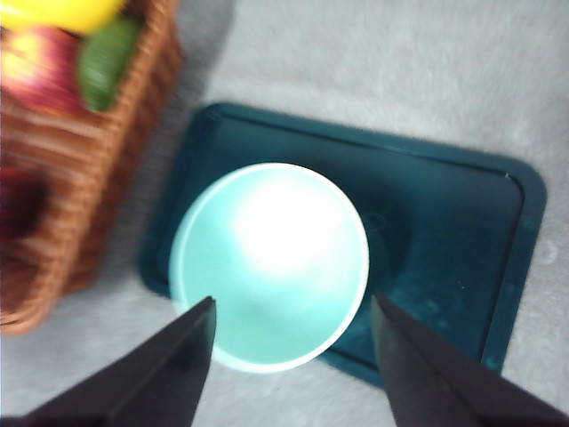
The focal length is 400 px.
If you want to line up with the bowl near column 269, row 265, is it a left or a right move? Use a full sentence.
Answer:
To center on the bowl near column 269, row 265, the arm must translate left.
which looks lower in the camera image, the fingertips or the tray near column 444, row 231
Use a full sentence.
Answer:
In the camera image, the fingertips appear lower than the tray near column 444, row 231.
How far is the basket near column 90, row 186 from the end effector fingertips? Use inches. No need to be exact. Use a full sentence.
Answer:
Measured from the fingertips, the basket near column 90, row 186 is 9in away.
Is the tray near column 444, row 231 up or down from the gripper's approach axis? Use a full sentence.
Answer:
In the gripper's own frame, the vertical direction toward the tray near column 444, row 231 is down.
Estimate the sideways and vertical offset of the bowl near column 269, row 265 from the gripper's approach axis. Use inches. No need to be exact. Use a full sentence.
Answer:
The in-plane displacement from the gripper axis to the bowl near column 269, row 265 amounts to 1in left and 3in down.
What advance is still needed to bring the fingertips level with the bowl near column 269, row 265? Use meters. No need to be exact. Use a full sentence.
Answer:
To be level with the bowl near column 269, row 265, the gripper must still advance 0.16m.
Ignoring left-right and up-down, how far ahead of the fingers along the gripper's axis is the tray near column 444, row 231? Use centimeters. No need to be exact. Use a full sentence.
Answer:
The forward offset of the tray near column 444, row 231 from the gripper's fingertips along the gripper's pointing direction is 14cm.
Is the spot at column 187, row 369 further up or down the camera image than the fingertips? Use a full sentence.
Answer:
In the camera image, the spot at column 187, row 369 appears further down.
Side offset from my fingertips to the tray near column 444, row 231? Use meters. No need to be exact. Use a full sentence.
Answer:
The side offset from the fingertips to the tray near column 444, row 231 works out to 0.10m right.
